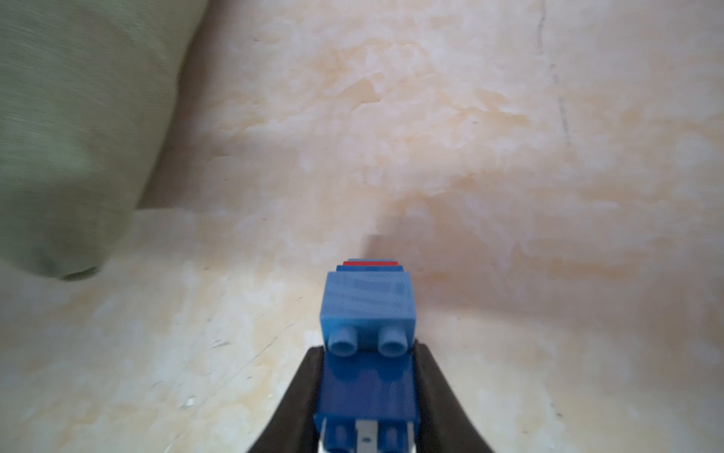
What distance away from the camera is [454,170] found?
20.4 centimetres

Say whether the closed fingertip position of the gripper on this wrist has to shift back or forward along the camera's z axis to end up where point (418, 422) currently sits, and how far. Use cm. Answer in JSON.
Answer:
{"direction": "back", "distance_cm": 2.4}

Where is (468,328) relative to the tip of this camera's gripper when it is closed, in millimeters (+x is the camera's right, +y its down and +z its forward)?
(71, 17, 80)

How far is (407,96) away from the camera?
229 millimetres

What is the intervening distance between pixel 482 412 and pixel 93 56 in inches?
12.75

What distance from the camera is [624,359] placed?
0.156m

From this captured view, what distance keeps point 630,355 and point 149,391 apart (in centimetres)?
34.6

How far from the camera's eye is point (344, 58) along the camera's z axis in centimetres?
25.3

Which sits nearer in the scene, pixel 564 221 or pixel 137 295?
pixel 564 221

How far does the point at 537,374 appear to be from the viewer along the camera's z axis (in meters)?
0.162

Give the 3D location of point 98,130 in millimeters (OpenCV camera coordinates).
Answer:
(-163, -52, 154)

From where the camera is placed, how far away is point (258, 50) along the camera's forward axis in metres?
0.277

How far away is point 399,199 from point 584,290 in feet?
0.450

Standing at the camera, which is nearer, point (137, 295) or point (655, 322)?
point (655, 322)

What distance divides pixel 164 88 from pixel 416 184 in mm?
216

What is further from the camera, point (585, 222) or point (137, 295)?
point (137, 295)

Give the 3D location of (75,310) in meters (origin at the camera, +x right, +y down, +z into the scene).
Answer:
(-0.272, 0.077, 0.237)

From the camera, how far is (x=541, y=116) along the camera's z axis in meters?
0.202

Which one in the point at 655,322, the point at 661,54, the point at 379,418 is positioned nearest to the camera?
the point at 379,418

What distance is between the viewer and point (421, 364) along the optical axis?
81 millimetres

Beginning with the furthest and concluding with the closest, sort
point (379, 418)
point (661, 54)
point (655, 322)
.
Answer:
point (661, 54) → point (655, 322) → point (379, 418)

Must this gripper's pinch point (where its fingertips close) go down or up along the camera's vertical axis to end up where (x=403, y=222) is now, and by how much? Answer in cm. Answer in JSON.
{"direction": "up", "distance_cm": 5.1}

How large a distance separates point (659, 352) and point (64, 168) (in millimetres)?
361

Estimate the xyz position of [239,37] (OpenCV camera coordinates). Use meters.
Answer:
(-0.143, -0.196, 0.288)

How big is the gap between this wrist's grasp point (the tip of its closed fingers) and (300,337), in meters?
0.115

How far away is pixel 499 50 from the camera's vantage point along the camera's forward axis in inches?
8.80

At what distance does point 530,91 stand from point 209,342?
0.326m
